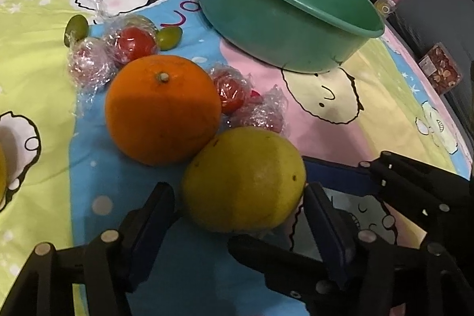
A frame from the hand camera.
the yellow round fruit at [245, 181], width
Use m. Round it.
0.06 m, roughly.

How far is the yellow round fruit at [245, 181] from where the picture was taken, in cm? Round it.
Its depth is about 10 cm.

